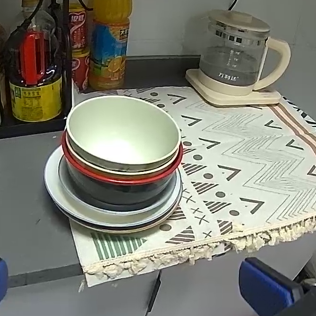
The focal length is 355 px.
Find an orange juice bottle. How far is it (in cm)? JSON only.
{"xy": [110, 31], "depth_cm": 69.2}
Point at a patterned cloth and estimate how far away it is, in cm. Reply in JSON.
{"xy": [265, 163], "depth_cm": 64.9}
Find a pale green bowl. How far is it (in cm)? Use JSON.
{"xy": [123, 133], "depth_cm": 51.9}
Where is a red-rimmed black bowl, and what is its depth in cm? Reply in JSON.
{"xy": [123, 185], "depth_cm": 43.0}
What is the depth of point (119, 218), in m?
0.46
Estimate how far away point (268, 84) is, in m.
0.80
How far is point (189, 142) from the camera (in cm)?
67.2
